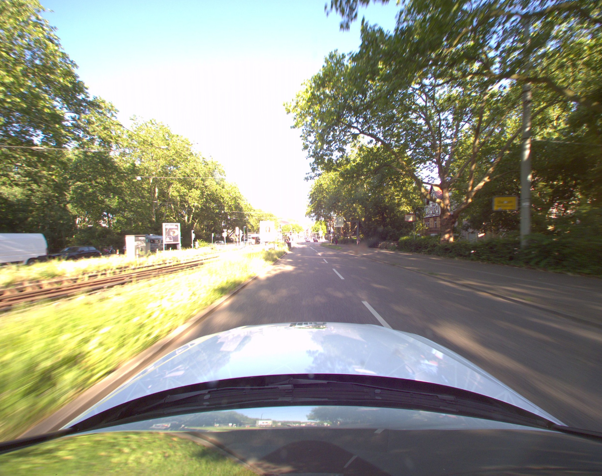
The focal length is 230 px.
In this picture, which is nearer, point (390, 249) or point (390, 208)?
point (390, 249)

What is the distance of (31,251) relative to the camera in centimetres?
1553

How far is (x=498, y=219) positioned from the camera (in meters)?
25.0

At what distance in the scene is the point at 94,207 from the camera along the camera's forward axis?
126ft

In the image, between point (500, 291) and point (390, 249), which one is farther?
point (390, 249)

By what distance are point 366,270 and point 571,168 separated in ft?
63.6

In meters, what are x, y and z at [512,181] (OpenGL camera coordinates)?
(20.50, 5.40, -22.31)

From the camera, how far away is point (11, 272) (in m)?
8.71

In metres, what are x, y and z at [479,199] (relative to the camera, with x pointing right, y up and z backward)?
(17.64, 3.77, -22.85)

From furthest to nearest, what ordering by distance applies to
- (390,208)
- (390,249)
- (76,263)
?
(390,208), (390,249), (76,263)

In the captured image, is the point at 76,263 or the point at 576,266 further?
the point at 76,263

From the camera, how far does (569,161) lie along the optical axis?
53.2ft

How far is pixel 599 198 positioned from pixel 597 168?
239 centimetres

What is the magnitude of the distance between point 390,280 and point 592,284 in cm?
542

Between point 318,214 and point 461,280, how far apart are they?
60.4m

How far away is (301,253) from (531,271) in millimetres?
16825

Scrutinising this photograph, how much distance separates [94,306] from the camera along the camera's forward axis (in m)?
4.07

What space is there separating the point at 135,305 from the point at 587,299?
9.47 metres

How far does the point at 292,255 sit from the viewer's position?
819 inches

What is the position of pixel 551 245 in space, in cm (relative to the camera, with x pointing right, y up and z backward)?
(948, -34, -868)

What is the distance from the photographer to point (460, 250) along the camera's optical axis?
45.9 ft

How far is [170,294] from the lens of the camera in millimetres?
5847

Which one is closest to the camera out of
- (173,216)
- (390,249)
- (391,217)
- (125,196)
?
(390,249)
